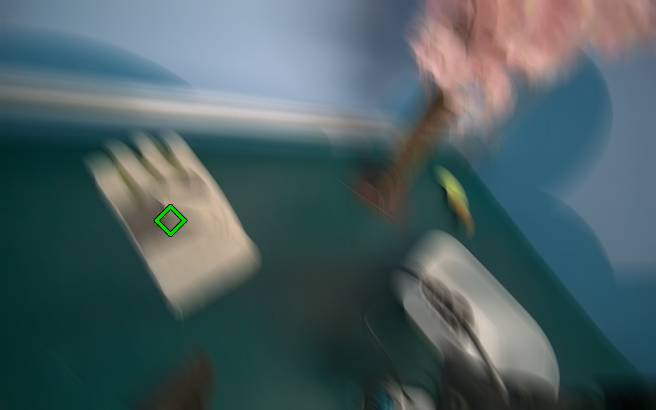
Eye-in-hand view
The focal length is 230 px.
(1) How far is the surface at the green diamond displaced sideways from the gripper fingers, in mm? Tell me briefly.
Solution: Approximately 217 mm to the left.
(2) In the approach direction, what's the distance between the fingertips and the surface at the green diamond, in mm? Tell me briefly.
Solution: Around 226 mm to go.
